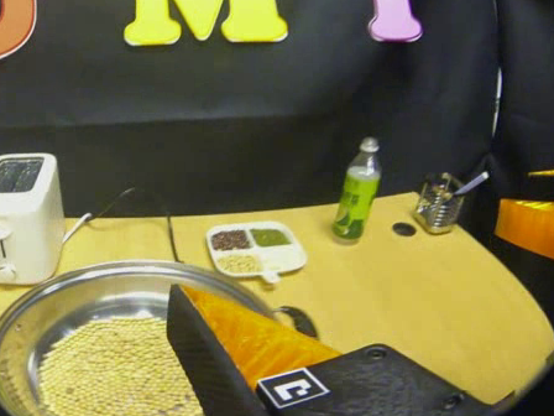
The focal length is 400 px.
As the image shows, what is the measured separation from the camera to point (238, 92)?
771 millimetres

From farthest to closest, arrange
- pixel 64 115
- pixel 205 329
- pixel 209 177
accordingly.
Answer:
1. pixel 209 177
2. pixel 64 115
3. pixel 205 329

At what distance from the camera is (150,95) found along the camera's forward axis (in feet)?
2.30

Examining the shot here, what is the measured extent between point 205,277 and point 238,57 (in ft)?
1.66

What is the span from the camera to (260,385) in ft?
0.31

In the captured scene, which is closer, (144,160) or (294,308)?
(294,308)

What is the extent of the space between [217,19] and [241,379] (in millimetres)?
749

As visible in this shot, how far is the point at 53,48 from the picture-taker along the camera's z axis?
1.892ft

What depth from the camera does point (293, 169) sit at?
0.92 m

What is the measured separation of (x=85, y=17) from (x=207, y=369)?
71.3 cm

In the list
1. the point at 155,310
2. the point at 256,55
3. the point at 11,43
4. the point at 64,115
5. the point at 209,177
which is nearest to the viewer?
the point at 155,310

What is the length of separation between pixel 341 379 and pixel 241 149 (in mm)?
772

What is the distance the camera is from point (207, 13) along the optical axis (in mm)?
673

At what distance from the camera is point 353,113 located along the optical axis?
0.91 metres

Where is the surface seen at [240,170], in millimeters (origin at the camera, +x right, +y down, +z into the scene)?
(-81, -92, 861)

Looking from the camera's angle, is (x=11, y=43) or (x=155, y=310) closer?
(x=155, y=310)

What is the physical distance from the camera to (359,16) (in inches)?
31.50

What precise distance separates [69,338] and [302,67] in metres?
0.71

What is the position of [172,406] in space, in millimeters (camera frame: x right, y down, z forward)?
(-68, 214, 328)

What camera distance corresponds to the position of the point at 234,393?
0.313 feet

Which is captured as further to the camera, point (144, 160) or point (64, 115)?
point (144, 160)

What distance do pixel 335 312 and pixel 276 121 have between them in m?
0.47

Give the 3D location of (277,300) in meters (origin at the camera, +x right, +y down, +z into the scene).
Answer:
(0.012, 0.150, 0.576)
